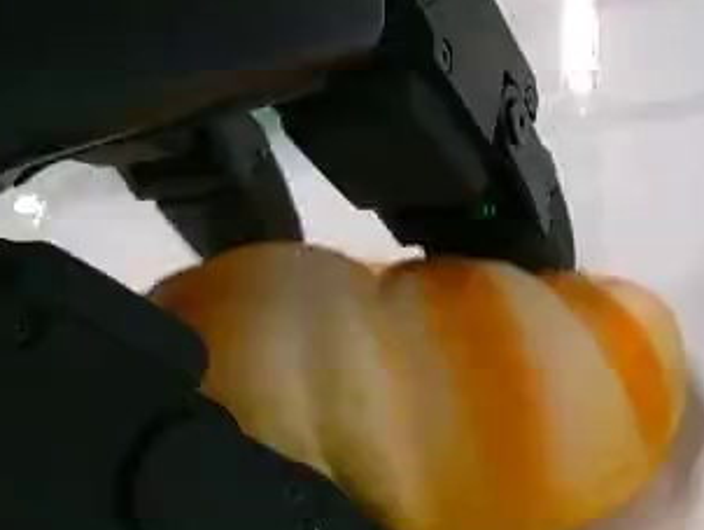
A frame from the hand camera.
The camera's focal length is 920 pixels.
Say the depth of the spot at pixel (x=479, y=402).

0.128 m from the camera.

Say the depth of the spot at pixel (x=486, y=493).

0.127 m from the camera.

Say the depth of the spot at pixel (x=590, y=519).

0.136 m from the camera.

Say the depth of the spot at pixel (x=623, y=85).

0.266 m from the camera.

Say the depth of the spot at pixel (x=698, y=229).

0.201 m from the camera.

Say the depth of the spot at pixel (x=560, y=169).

0.237 m from the camera.

